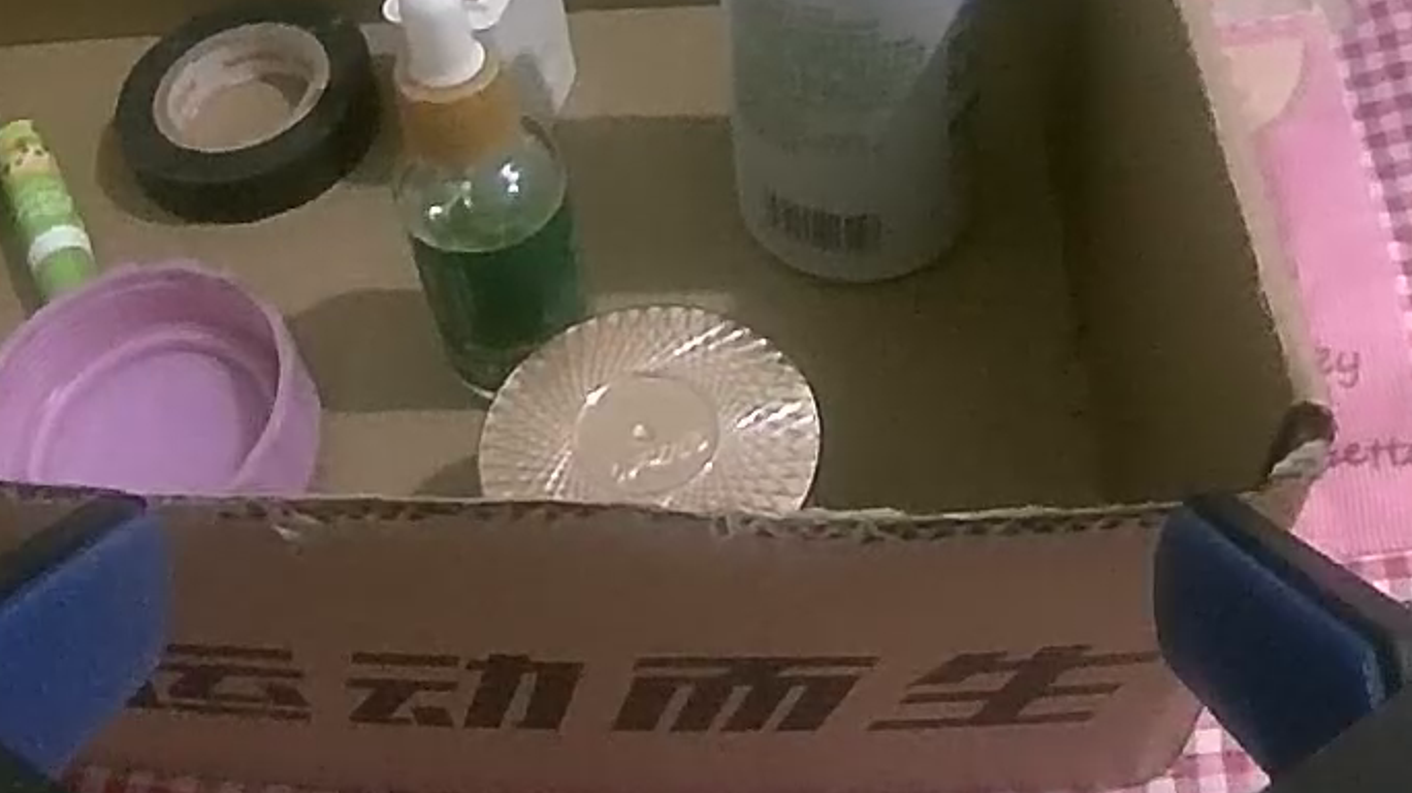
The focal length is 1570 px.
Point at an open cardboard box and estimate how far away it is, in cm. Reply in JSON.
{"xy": [682, 699], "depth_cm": 22.1}
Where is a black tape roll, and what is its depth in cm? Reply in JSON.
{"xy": [248, 110], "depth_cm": 38.1}
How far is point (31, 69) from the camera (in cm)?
41.1
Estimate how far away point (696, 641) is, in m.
0.203
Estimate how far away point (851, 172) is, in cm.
31.3
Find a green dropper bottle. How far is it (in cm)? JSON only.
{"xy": [486, 203], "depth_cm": 28.3}
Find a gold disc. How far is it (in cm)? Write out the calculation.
Position in the image: (651, 440)
Edge pixels: (499, 396), (820, 416)
Size in pixels = sqrt((820 - 499)^2 + (416 - 396)^2) = 322 px
True size: about 5.6 cm
Distance from the camera = focal length * true size / size in pixels = 1570 * 5.6 / 322 = 27.3 cm
